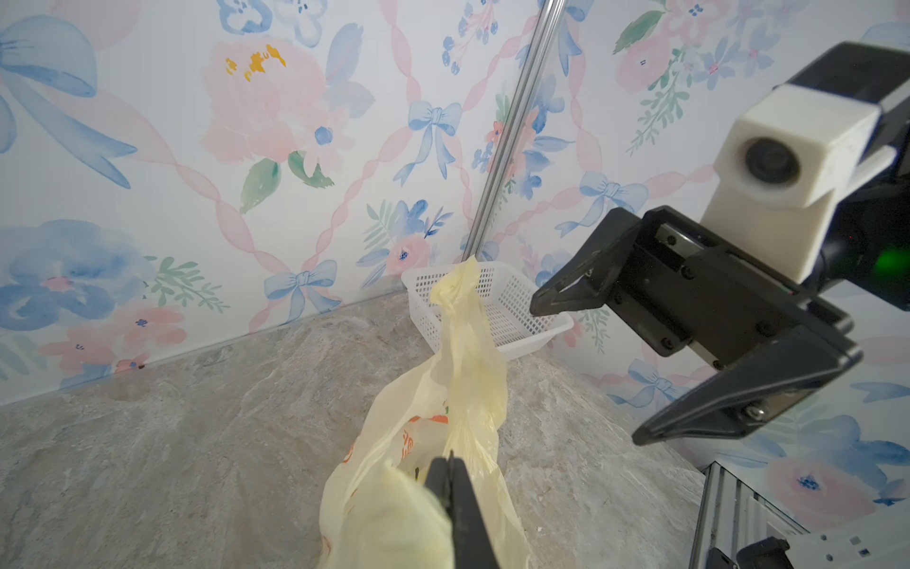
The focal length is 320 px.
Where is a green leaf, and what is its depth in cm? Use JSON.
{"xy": [263, 178], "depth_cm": 49.4}
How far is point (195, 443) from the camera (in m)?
0.418
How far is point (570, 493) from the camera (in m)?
0.512
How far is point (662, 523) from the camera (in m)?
0.517
